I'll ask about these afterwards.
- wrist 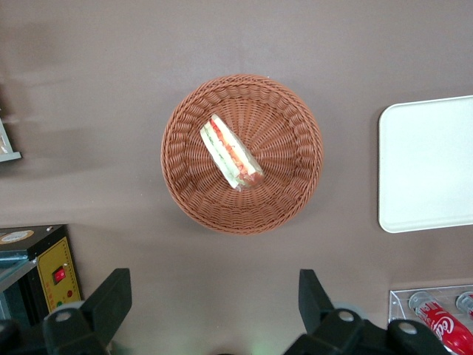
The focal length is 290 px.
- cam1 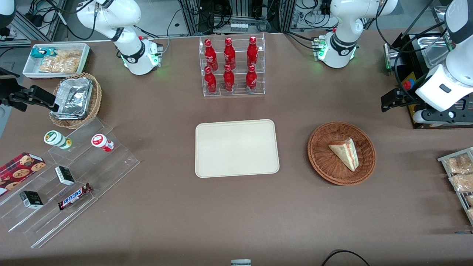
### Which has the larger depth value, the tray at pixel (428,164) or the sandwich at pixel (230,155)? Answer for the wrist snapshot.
tray

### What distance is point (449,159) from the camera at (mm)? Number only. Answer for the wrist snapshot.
575

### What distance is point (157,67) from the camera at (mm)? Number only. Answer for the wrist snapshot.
535

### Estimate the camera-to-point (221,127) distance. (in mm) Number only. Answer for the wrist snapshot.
503

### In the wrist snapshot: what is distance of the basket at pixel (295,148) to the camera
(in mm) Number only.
557

